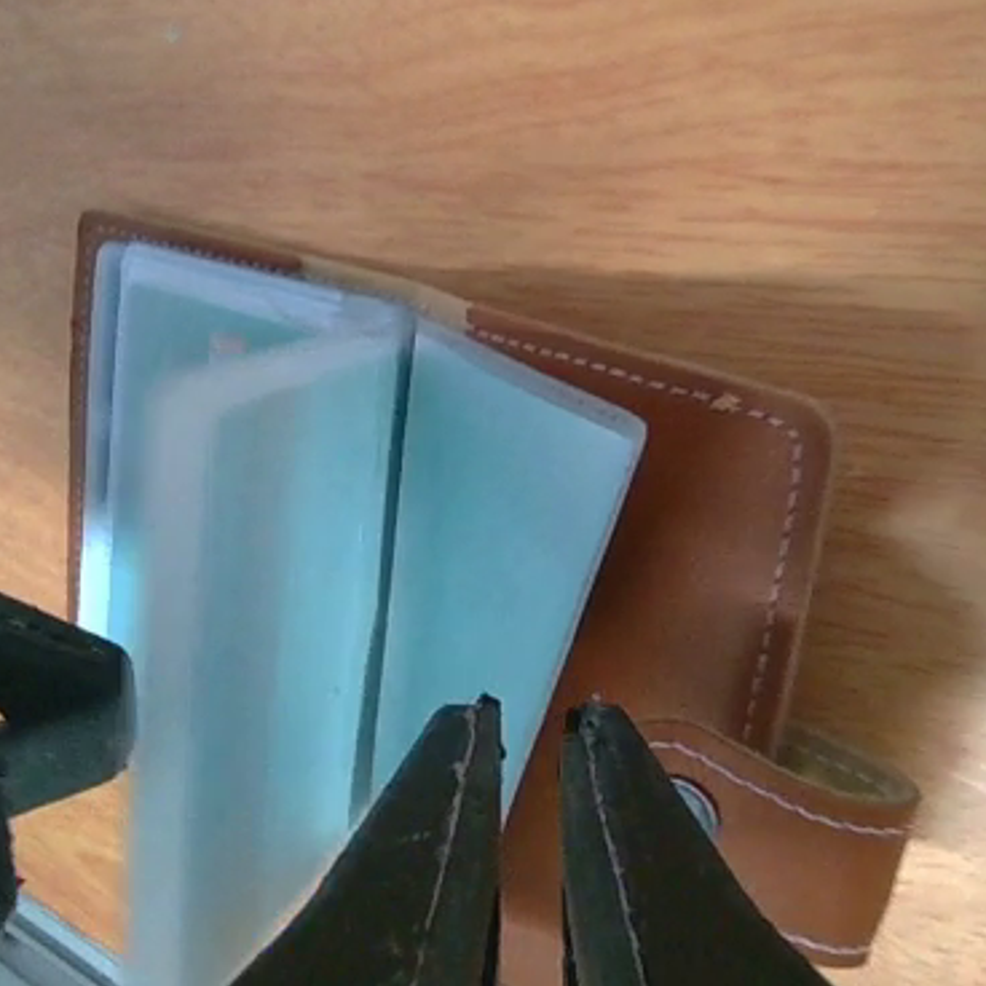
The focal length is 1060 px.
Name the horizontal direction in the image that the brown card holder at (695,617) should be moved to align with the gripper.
left
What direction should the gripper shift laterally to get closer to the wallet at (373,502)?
left
